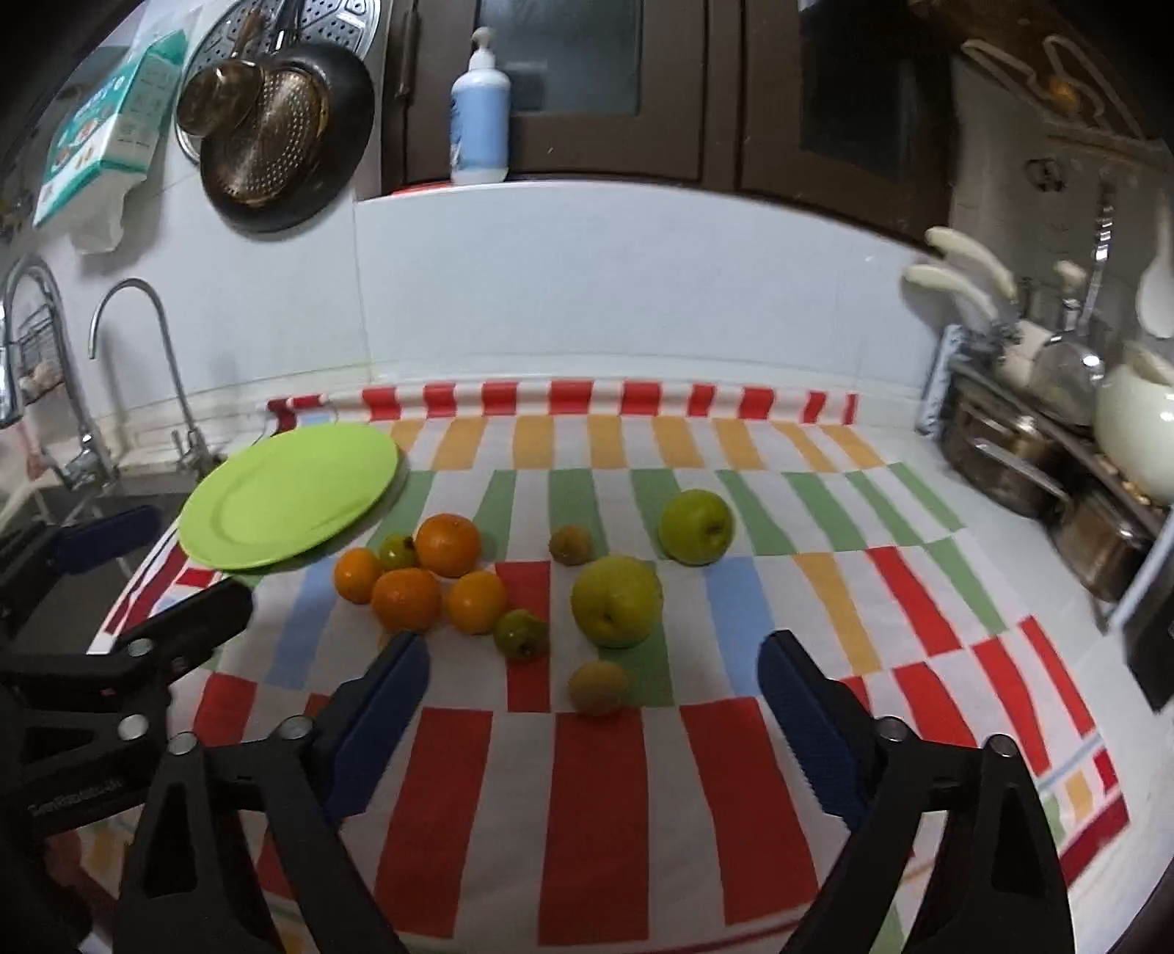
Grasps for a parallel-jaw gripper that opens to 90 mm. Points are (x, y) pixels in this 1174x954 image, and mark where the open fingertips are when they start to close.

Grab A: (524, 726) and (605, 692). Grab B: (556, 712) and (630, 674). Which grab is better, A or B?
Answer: B

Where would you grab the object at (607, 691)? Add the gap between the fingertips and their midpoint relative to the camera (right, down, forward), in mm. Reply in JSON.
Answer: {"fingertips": [[546, 691], [646, 700]], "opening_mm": 49, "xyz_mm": [1, 94, 208]}

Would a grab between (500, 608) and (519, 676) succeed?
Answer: No

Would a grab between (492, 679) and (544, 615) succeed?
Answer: Yes

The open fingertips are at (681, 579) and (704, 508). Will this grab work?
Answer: Yes

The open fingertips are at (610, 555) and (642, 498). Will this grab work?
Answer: No

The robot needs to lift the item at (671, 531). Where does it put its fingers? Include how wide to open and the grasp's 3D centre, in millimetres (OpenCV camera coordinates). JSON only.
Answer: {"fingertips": [[642, 515], [746, 562]], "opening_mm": 79, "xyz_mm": [66, 22, 296]}

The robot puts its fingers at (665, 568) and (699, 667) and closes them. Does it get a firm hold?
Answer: No

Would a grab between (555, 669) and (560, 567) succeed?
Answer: No

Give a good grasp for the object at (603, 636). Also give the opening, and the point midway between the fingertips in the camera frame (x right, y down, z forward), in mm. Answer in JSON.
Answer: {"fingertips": [[561, 585], [671, 650]], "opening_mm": 75, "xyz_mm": [11, 60, 241]}

